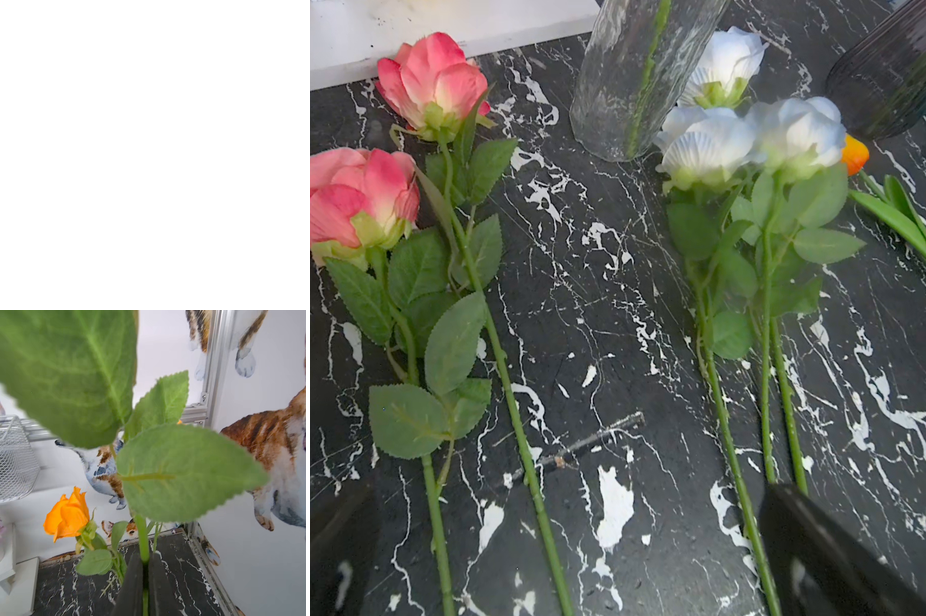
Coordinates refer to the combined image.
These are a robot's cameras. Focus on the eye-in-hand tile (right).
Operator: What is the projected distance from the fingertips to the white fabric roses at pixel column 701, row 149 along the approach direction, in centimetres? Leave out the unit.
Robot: 25.2
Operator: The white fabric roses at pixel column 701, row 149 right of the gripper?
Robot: Yes
